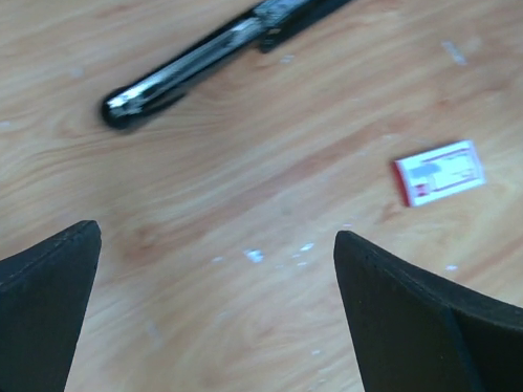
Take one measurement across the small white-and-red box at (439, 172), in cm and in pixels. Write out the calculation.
Actual size ≈ 3.8 cm
Endpoints: (433, 150), (447, 195)
Apparent size = √((447 - 433)² + (195 - 150)²) = 47 px
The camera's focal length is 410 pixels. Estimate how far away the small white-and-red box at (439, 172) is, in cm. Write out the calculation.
Distance = focal length × actual size / apparent size = 410 × 3.8 / 47 = 33.1 cm
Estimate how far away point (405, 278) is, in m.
0.098
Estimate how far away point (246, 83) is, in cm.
32.6
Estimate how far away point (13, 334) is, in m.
0.089
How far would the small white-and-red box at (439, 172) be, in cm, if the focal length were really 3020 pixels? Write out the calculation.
Distance = focal length × actual size / apparent size = 3020 × 3.8 / 47 = 244.2 cm
